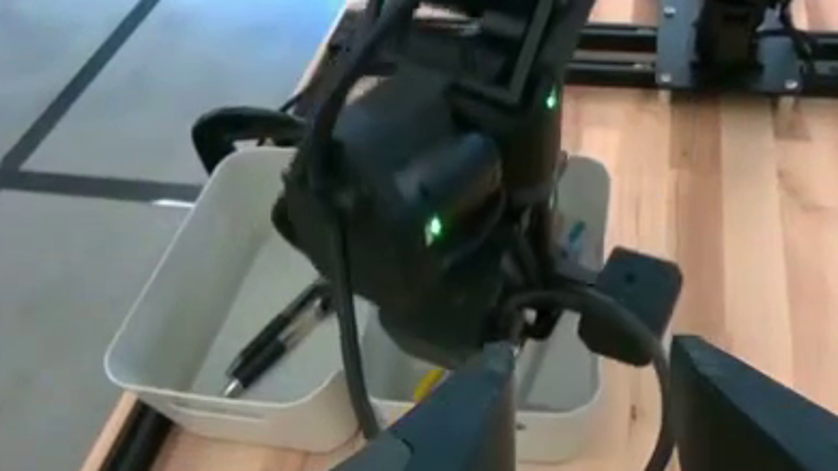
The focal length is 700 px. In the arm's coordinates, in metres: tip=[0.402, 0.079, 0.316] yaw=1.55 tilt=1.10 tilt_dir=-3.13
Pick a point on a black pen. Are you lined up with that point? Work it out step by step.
Black pen: pixel (271, 347)
Where the gripper would land if lowered straight down: below the image
Offset right in the image ≈ -0.204 m
Offset up in the image ≈ 0.215 m
Image right, in the arm's axes = (cos(yaw), sin(yaw)) = (cos(1.55), sin(1.55)) = (0.021, 1.000)
Image up, in the arm's axes = (-sin(yaw), cos(yaw)) = (-1.000, 0.021)
Move = offset right × image right + offset up × image up = -0.204 × (0.021, 1.000) + 0.215 × (-1.000, 0.021) = (-0.219, -0.199) m
Target = tip + move = (0.402, 0.079) + (-0.219, -0.199) = (0.183, -0.120) m
Distance to move = √((-0.219)² + (-0.199)²) = 0.296 m
Lined up (within 0.02 m)? 0.296 ≥ 0.02, so no
